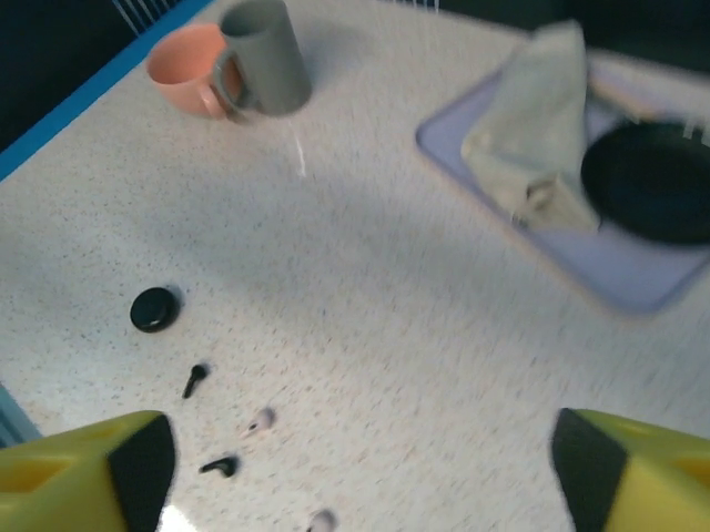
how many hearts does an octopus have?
an octopus has three hearts.
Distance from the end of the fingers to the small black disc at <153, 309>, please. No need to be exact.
Close to 41 cm.
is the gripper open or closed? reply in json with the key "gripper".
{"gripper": "open"}
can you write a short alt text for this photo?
a speckled pale surface with two mugs, a tray holding a cloth and a dark round item, and a few small objects scattered near a gripper.
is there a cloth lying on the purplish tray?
yes, a pale cloth is lying on the tray.
